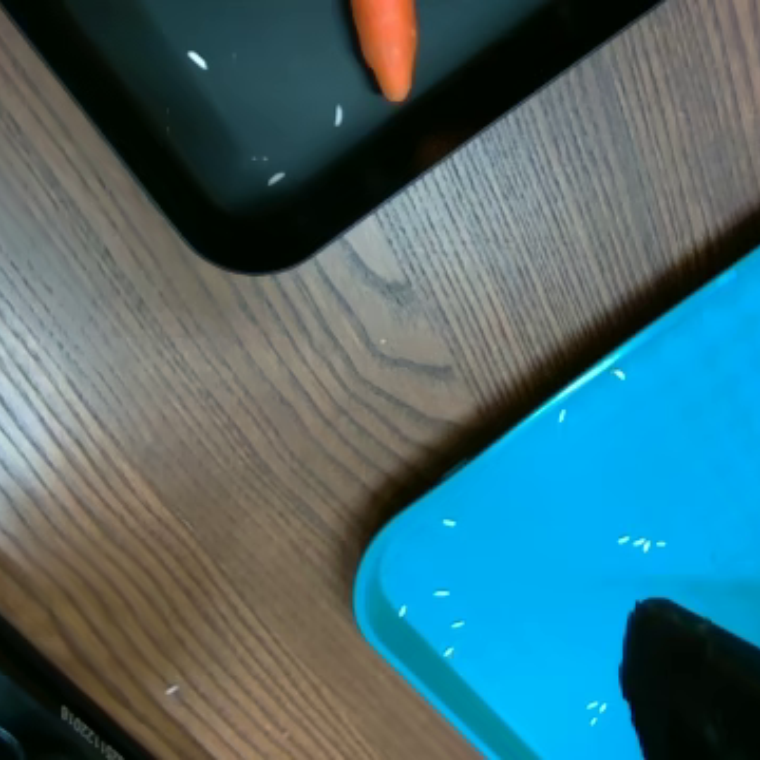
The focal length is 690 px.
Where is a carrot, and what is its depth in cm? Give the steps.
Pixel: (389, 51)
Endpoints: (362, 50), (414, 50)
Size in the image = 414 - 362 = 52 px
Real size ≈ 1.5 cm
Depth = focal length * real size / size in the image = 690 * 1.5 / 52 = 19.9 cm
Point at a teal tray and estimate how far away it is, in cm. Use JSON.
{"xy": [754, 444], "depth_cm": 28.8}
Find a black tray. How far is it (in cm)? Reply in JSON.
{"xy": [210, 127], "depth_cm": 20.9}
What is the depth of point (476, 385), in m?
0.262
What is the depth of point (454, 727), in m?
0.312
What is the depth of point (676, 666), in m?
0.083
